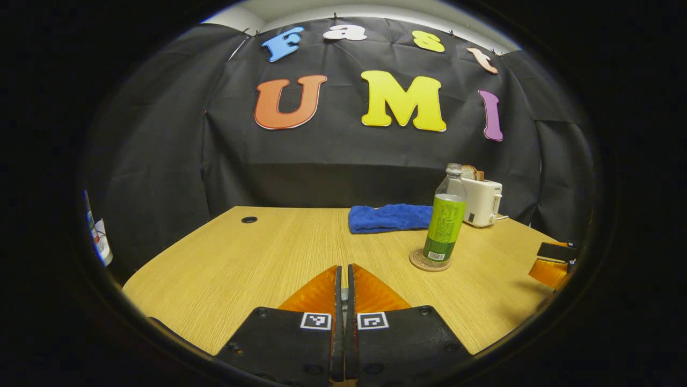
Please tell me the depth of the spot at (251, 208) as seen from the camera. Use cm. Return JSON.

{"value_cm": 60.4}

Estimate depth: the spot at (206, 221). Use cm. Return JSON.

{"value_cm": 61.0}

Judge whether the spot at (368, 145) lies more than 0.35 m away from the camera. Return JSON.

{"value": true}

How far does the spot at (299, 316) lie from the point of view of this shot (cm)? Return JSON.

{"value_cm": 6.5}

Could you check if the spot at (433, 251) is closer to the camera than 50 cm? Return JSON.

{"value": true}

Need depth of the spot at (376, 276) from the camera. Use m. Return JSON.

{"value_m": 0.256}

